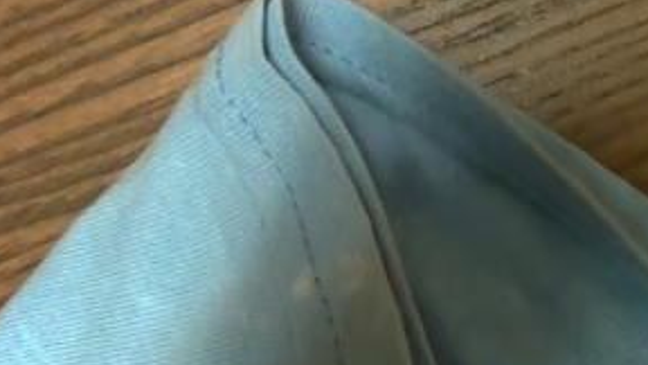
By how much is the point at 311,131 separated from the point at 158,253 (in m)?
0.03

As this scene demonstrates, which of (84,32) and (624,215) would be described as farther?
(84,32)

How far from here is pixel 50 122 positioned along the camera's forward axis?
0.436 feet

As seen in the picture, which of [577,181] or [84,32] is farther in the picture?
[84,32]

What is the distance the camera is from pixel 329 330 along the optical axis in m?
0.12

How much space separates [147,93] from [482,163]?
0.192 ft

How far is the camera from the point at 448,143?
11.4cm

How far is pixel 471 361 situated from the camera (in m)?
0.12

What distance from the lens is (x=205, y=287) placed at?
0.12 meters

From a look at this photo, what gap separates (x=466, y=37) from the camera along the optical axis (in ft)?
0.38

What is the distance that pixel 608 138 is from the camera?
0.370 feet

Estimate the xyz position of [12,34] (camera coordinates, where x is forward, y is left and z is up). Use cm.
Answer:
(13.4, 5.4, 2.6)

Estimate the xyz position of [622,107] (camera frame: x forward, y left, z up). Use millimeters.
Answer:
(112, -47, 12)

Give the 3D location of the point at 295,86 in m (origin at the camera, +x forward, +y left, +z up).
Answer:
(0.116, 0.004, 0.015)

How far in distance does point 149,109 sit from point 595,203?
76mm

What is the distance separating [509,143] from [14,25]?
0.09 m

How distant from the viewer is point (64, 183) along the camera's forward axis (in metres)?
0.13

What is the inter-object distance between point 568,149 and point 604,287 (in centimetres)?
2.2

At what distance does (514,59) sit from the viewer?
0.379ft

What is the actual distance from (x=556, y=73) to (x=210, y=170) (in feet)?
0.19
